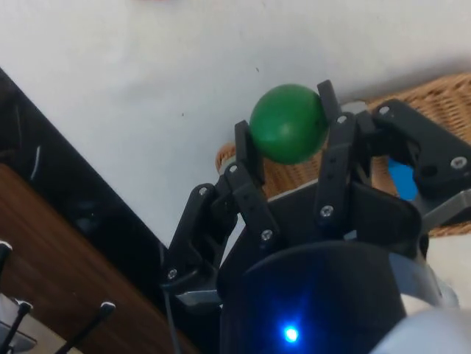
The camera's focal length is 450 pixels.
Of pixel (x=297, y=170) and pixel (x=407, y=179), pixel (x=297, y=170) is lower.
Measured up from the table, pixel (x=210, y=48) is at 0.0 centimetres.
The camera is 39.3 centimetres above the table.
